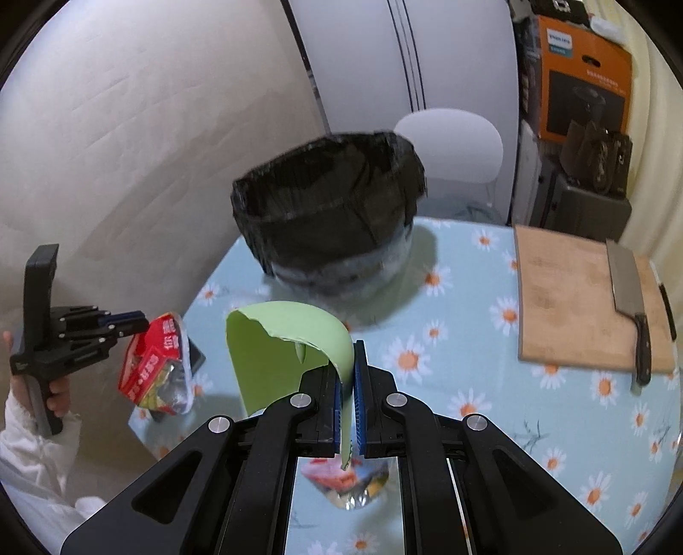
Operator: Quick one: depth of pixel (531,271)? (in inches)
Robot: 12.8 in
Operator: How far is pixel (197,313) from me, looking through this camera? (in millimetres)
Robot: 473 mm
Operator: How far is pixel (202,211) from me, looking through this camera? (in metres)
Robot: 0.526 m
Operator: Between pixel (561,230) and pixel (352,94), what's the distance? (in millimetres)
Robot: 1124 mm
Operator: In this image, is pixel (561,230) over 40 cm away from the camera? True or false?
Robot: True
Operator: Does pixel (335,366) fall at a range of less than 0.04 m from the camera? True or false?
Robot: False
